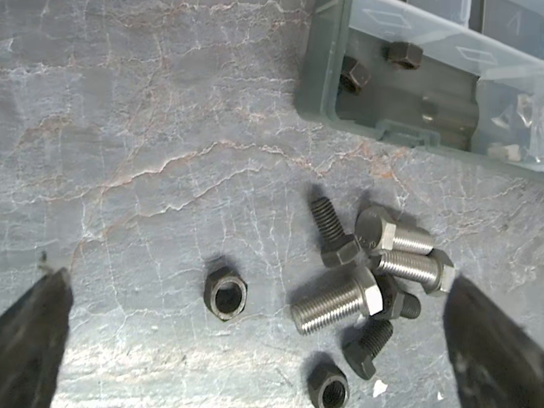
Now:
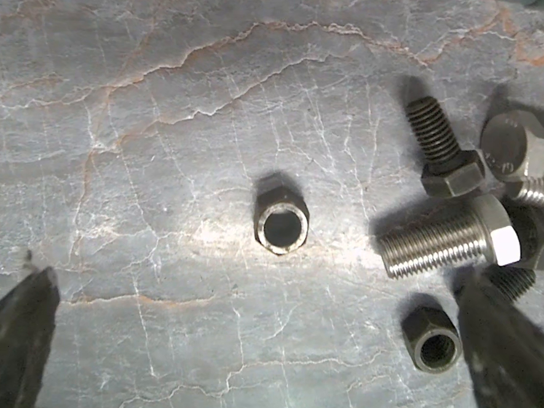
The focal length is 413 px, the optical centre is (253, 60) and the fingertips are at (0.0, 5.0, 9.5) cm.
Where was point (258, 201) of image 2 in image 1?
[208, 278]
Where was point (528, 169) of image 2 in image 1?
[384, 243]
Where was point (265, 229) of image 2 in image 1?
[216, 299]
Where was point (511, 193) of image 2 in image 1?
[375, 265]
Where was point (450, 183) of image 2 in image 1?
[339, 255]
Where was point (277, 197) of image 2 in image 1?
[225, 273]
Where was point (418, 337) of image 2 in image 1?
[320, 385]
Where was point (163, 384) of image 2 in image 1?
out of view
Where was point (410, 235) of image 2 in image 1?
[314, 300]
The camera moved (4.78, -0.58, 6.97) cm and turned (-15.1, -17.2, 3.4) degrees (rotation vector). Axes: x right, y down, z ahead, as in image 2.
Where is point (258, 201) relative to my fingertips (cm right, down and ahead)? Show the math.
Match in image 1: (208, 278)
Lens distortion: small
With the camera's turn undone = (208, 278) rotated by (15.1, 17.2, -3.4) degrees = (341, 154)
Disparity in x = 341 - 258 = 83 px
Pixels from centre = 341 - 253 = 88 px
Depth = (focal length × move right - pixels from centre × move ahead) / disparity = (413 × 4.78 - 88 × 6.97) / 83 = (1974.14 - 613.36) / 83 = 1360.78 / 83 = 16.4 cm
Right of the camera ≈ 0.2 cm
Down from the camera ≈ 5.2 cm
Offset = (right, down, depth) - fingertips = (0.2, 5.2, 16.4) - (0.0, 5.0, 9.5) = (0.2, 0.2, 6.9) cm
Is that point where the fingertips would close? no
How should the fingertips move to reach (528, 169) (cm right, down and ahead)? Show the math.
Match in image 1: (384, 243)
Lens distortion: small, but non-square pixels can throw off triangulation
Depth by eye ≈ 14.8 cm
Right of the camera ≈ 9.9 cm
Down from the camera ≈ 3.7 cm
Offset = (right, down, depth) - fingertips = (9.9, 3.7, 14.8) - (0.0, 5.0, 9.5) = (9.9, -1.3, 5.3) cm
Is that point where the fingertips would close? no
